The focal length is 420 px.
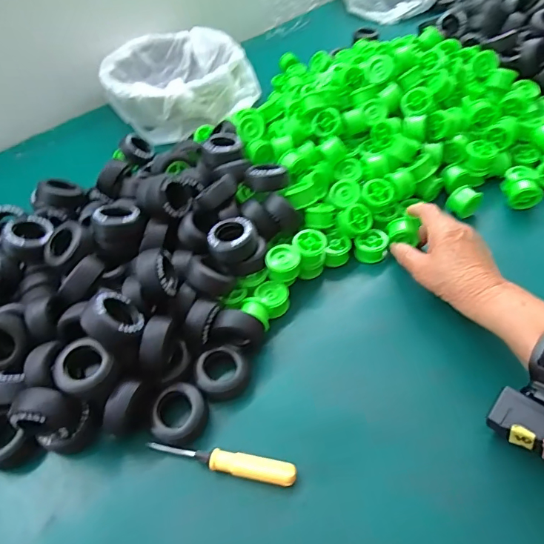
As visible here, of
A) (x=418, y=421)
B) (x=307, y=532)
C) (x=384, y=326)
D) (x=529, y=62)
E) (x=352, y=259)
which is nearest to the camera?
(x=307, y=532)

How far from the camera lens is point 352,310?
426mm

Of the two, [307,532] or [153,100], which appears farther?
[153,100]

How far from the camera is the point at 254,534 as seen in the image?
305 mm

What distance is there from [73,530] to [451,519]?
0.29m

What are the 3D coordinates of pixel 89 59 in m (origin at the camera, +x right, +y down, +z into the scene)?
(-0.375, -0.436, 0.853)

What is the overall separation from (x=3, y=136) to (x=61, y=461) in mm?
641

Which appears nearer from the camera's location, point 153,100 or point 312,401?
point 312,401

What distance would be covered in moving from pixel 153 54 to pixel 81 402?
0.64m

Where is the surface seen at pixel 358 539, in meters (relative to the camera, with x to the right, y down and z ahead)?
(0.064, 0.198, 0.308)

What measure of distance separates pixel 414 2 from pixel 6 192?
0.88 metres

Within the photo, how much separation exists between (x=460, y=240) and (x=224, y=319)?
0.23m

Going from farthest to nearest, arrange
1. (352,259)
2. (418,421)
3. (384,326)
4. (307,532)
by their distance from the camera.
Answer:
(352,259)
(384,326)
(418,421)
(307,532)

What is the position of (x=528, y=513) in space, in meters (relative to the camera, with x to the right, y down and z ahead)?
(0.185, 0.174, 0.299)

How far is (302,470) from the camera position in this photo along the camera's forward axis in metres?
0.33

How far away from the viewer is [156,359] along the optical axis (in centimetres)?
34.6

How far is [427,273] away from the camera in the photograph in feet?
1.30

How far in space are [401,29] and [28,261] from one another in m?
0.86

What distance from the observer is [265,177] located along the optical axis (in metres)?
0.45

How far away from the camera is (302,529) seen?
1.016ft

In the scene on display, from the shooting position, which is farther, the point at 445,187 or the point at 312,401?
the point at 445,187

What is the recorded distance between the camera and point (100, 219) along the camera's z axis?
1.360ft

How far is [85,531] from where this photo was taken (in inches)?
12.67
